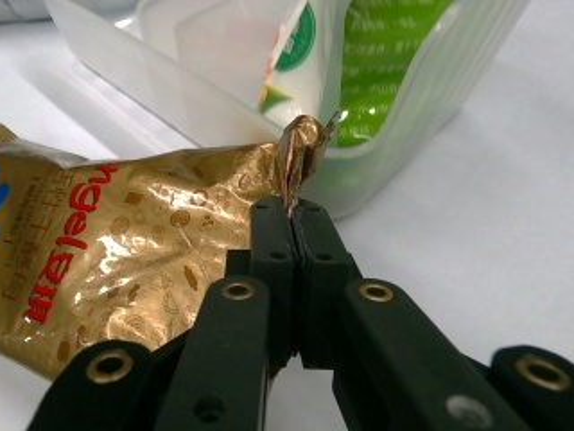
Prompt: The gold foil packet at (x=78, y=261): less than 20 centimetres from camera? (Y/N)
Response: Y.

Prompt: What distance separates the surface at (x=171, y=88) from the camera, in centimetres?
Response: Approximately 16.8 centimetres.

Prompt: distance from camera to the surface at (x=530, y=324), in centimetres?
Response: About 14.9 centimetres.

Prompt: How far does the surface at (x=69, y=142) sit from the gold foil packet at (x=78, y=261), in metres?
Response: Best guess: 0.110 metres.

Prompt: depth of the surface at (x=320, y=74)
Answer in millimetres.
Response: Somewhere near 130 millimetres.

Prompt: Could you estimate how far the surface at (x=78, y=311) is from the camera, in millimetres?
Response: 107 millimetres, roughly.

